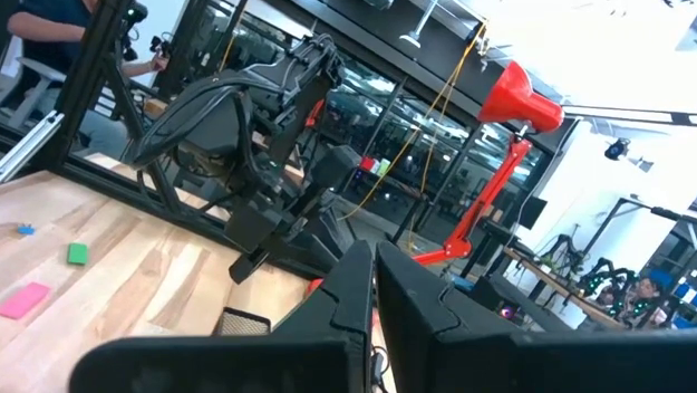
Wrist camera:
### i need the depth for pixel (x=423, y=161)
Report lengths in m. Answer in JSON.
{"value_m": 4.39}

### i need the depth for pixel (x=200, y=145)
Report lengths in m. Answer in JSON.
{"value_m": 0.29}

### i need the depth for pixel (x=375, y=86)
Report lengths in m. Answer in JSON.
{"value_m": 4.18}

### i need the depth for pixel (x=538, y=315)
Report lengths in m. Answer in JSON.
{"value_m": 3.19}

### i need the depth for pixel (x=83, y=276)
Report lengths in m. Answer in JSON.
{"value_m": 0.45}

